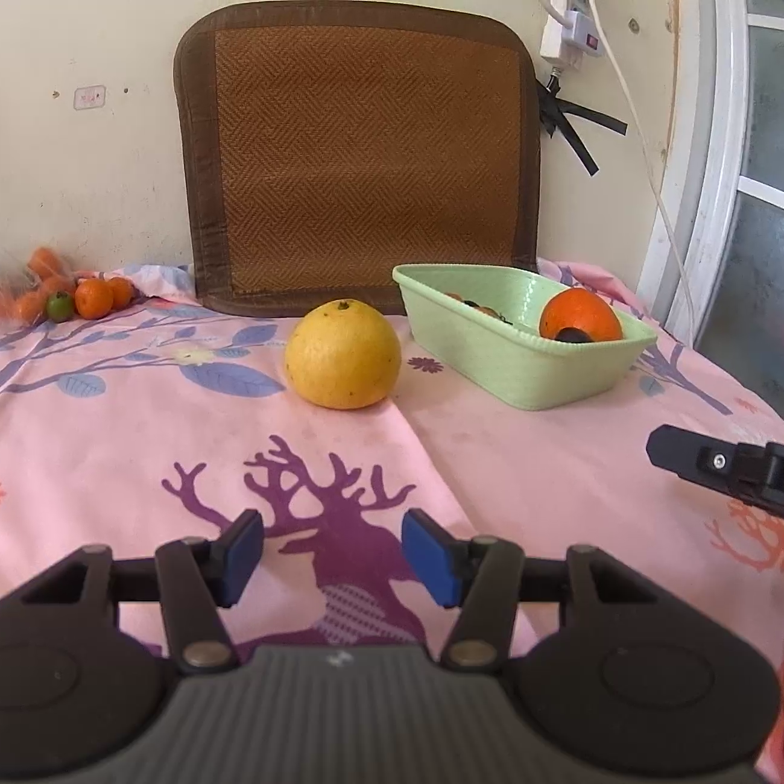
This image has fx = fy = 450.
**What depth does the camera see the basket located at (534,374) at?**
24.5 centimeters.

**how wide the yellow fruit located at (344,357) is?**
6.1 centimeters.

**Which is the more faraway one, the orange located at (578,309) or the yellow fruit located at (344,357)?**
The orange.

